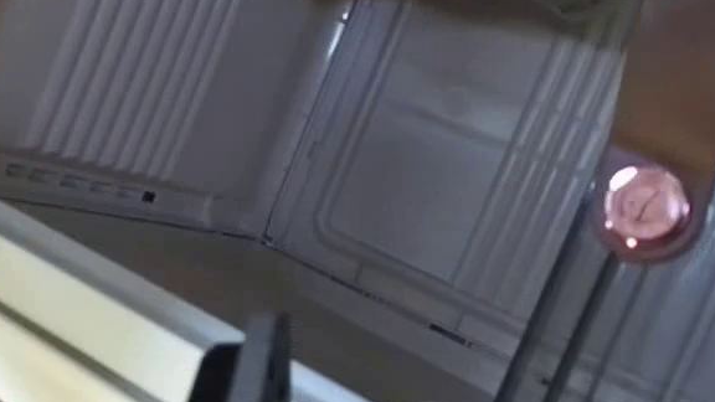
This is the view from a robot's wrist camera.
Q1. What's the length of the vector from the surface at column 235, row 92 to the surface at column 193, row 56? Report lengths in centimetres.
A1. 4.0

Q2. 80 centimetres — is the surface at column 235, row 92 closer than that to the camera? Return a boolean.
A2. True

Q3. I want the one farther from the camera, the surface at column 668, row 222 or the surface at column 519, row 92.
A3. surface at column 519, row 92

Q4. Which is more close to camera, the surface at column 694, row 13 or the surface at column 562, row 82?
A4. surface at column 694, row 13

